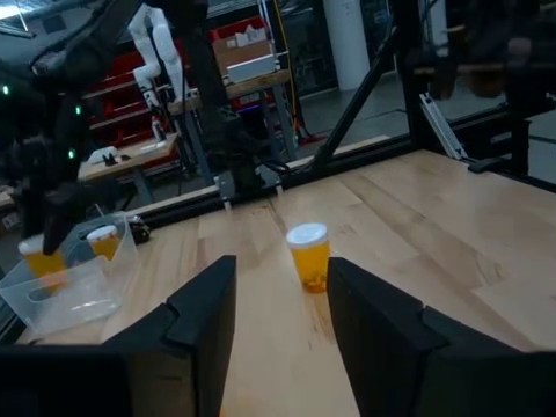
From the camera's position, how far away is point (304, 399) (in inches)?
11.63

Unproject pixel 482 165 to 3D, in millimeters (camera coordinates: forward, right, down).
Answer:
(636, 336, -71)

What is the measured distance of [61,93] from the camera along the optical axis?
0.475m

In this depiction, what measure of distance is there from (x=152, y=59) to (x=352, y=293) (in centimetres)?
252.6

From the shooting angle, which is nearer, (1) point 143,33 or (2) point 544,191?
(2) point 544,191

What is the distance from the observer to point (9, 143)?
43.7cm

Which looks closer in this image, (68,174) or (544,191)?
(68,174)

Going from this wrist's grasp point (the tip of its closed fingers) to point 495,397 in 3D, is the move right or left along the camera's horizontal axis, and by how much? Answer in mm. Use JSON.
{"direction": "right", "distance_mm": 22}

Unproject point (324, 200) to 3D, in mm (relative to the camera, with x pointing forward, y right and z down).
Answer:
(672, 82, -13)

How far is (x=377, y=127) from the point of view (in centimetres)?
353.2

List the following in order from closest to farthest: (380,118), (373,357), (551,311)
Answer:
(373,357) < (551,311) < (380,118)

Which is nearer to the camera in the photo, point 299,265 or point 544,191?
point 299,265

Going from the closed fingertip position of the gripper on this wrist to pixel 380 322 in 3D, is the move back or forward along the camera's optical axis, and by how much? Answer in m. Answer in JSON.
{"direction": "back", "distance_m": 0.038}

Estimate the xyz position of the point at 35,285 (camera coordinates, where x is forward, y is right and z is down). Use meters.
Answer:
(0.454, -0.308, 0.098)

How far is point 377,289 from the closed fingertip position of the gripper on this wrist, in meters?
0.032

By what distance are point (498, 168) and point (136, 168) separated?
214.9 cm

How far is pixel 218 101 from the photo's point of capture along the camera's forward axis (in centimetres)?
67.9

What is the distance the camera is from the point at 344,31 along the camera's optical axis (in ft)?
16.621

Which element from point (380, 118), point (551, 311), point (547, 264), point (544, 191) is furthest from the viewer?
point (380, 118)

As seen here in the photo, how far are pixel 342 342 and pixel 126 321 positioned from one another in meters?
0.431

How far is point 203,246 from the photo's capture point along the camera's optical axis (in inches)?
24.20

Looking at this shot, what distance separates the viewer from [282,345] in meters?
0.357

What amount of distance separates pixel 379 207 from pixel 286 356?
316 mm

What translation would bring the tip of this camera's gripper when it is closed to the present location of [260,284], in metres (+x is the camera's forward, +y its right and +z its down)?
(0.357, -0.027, 0.075)

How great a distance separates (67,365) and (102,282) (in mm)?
491

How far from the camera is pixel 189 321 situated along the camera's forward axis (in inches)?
2.61

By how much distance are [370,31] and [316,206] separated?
5.136 meters
